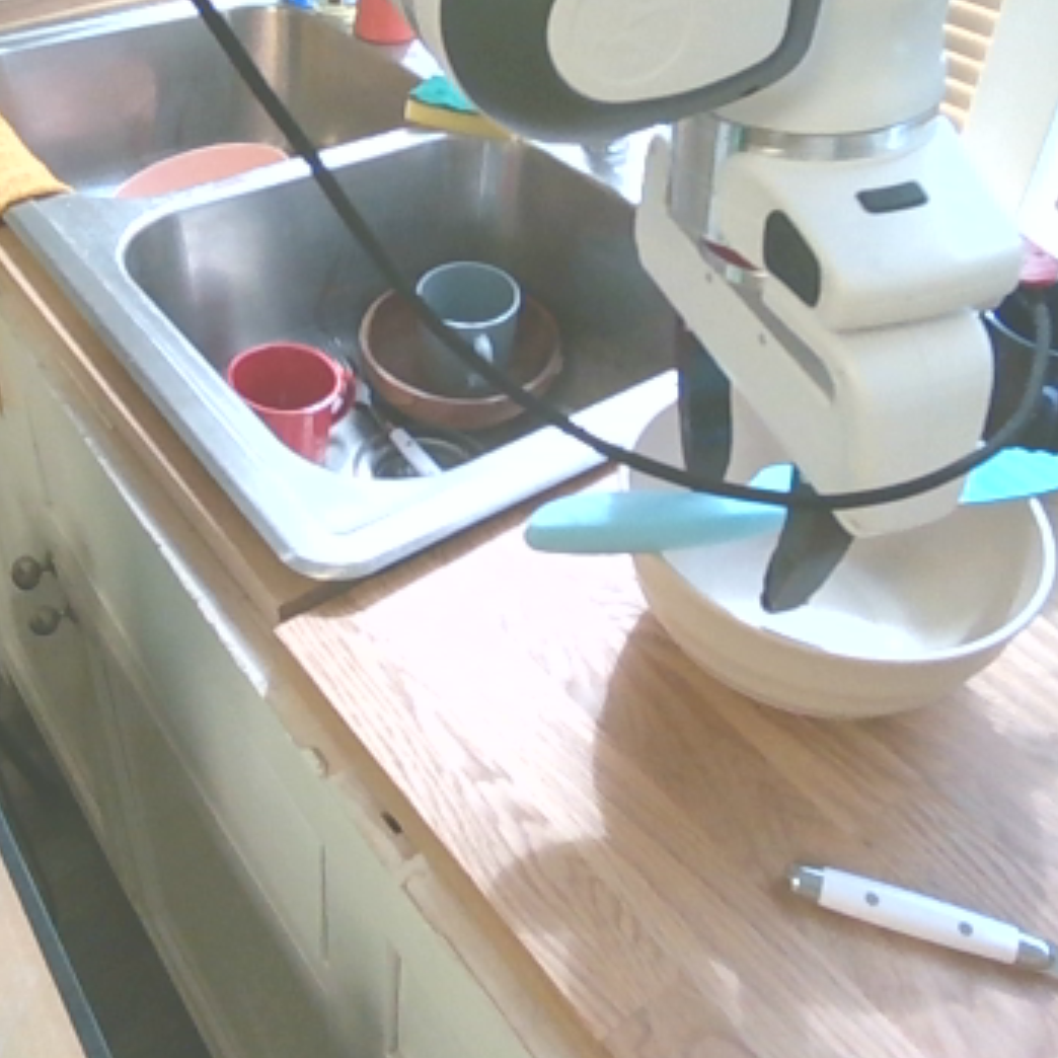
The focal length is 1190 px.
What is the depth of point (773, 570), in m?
0.48
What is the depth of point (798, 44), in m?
0.33
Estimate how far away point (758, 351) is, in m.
0.44
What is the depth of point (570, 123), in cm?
33.8
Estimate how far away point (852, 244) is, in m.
0.36
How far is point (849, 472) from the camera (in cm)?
38.4
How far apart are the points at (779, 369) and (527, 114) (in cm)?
15.3
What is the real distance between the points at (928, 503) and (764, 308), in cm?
8.9
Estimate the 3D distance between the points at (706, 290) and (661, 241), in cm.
4.6
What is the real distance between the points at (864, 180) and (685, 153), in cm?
6.1
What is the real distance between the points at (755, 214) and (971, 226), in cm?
6.2
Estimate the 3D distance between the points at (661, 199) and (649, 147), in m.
0.02
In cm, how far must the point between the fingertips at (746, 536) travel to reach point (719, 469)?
4.0
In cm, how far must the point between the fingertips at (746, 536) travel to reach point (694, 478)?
4.0
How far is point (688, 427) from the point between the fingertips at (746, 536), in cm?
5.4
